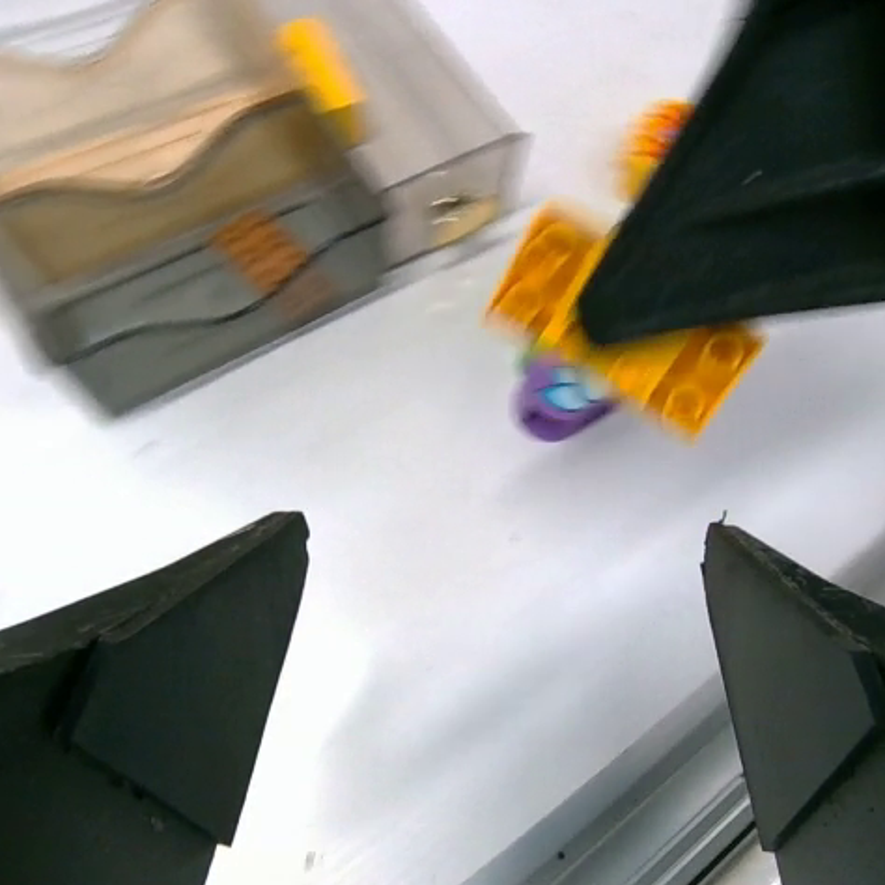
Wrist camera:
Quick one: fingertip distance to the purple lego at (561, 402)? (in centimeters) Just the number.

20.8

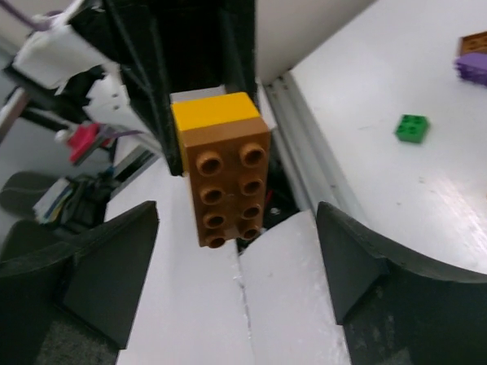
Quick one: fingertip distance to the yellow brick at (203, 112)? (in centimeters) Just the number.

4.9

